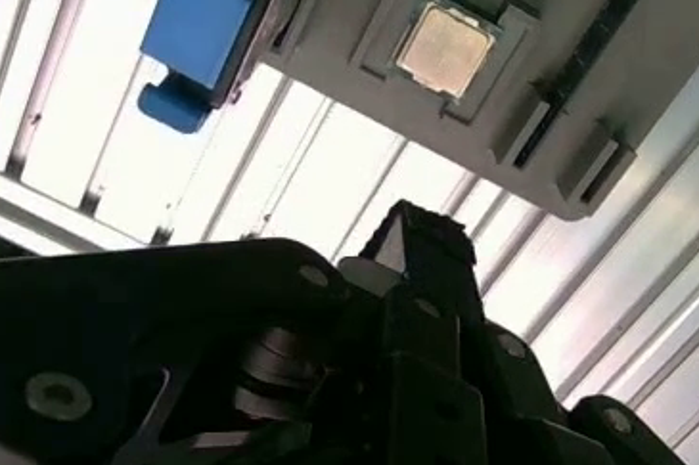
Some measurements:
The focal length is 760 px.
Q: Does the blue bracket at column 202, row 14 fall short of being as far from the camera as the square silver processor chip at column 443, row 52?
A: yes
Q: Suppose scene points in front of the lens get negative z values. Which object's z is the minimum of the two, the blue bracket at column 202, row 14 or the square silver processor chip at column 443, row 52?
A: the square silver processor chip
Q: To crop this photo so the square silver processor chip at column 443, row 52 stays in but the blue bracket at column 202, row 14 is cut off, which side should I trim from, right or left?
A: left
